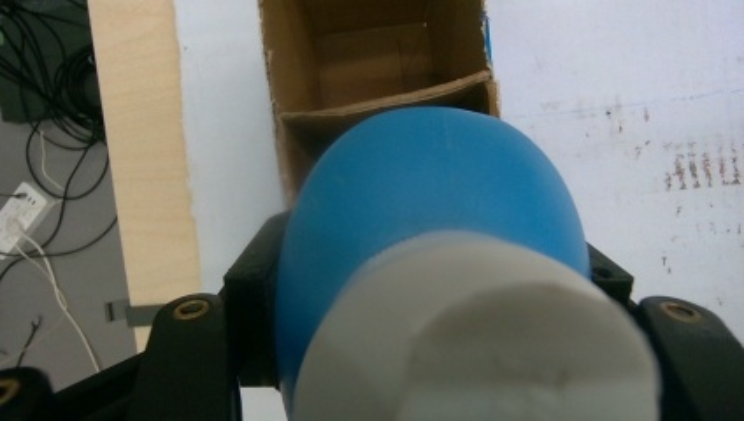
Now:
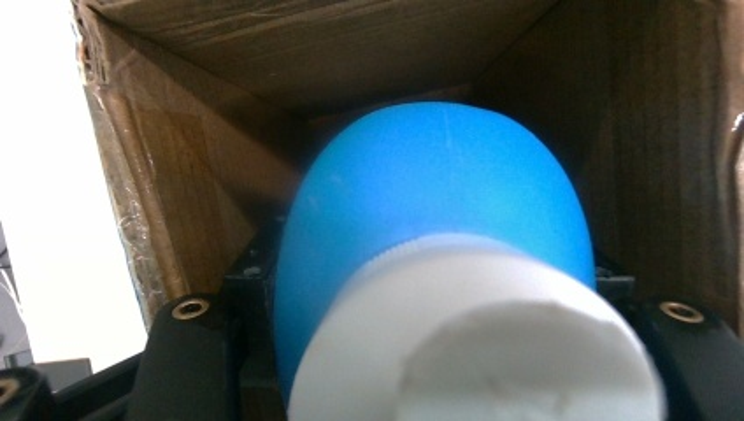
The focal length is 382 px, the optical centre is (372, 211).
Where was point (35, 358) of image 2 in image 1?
[132, 302]
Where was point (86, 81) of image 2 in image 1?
[275, 140]
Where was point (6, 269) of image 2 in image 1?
[117, 238]
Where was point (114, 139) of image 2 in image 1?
[282, 160]
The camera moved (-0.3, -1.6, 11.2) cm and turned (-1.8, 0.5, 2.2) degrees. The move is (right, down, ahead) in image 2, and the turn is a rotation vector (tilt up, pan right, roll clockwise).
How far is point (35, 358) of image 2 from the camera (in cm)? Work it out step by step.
Match in image 1: (132, 302)
Lens distortion: small
Corrected for the turn = (132, 302) rotated by (1.8, -0.5, -2.2) degrees = (133, 299)
Shift in x = 133 - 35 = 98 px
Pixels from centre = 133 - 372 = -239 px
Depth = (focal length * move right - pixels from centre * move ahead) / shift = (382 * (-0.3) - (-239) * 11.2) / 98 = (-114.6 - (-2676.8)) / 98 = 2562.2 / 98 = 26.1 cm
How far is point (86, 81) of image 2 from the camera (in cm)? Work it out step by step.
Match in image 1: (275, 140)
Lens distortion: small
Corrected for the turn = (275, 140) rotated by (1.8, -0.5, -2.2) degrees = (268, 131)
Shift in x = 268 - 86 = 182 px
Pixels from centre = 268 - 372 = -104 px
Depth = (focal length * move right - pixels from centre * move ahead) / shift = (382 * (-0.3) - (-104) * 11.2) / 182 = (-114.6 - (-1164.8)) / 182 = 1050.2 / 182 = 5.8 cm
